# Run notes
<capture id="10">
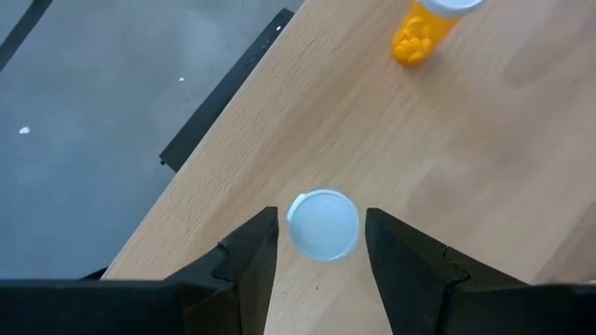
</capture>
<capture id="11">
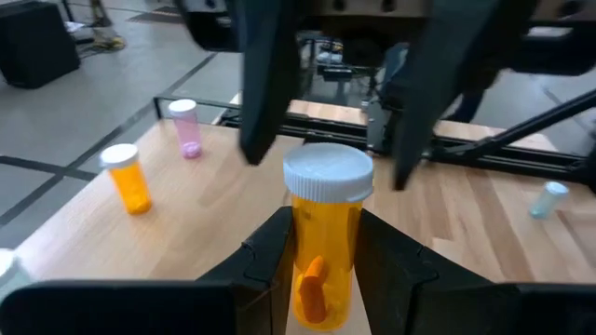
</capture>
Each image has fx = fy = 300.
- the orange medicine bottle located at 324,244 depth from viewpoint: 91 millimeters.
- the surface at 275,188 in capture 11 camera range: 310 millimeters.
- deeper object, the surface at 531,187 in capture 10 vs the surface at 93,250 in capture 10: The surface at 93,250 in capture 10.
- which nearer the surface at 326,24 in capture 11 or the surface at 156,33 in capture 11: The surface at 326,24 in capture 11.
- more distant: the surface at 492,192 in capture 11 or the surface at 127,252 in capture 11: The surface at 492,192 in capture 11.
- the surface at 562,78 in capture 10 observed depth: 162 millimeters.
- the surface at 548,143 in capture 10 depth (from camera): 162 millimeters.
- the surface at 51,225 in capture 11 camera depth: 260 millimeters.
